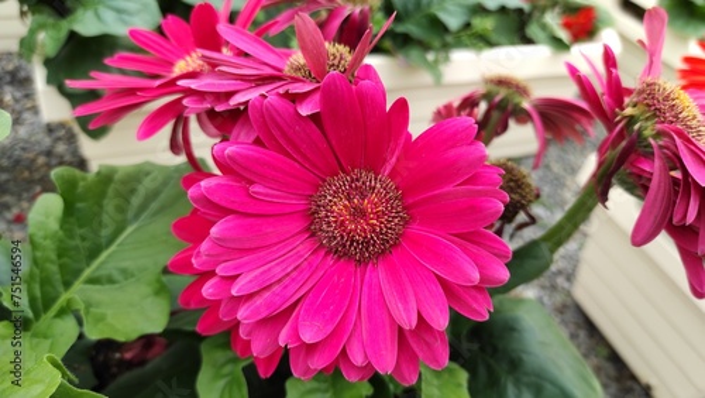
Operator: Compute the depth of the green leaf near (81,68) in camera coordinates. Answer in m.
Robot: Depth: 0.530 m.
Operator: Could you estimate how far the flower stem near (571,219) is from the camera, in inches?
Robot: The flower stem near (571,219) sits about 13.5 in away.
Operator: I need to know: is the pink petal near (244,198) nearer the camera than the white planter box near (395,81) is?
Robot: yes
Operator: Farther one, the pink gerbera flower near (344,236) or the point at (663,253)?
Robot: The point at (663,253) is further away.
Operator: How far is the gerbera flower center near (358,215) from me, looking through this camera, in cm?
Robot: Estimated at 30.4 cm.
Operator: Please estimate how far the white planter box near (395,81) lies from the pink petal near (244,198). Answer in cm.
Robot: Approximately 31.6 cm.
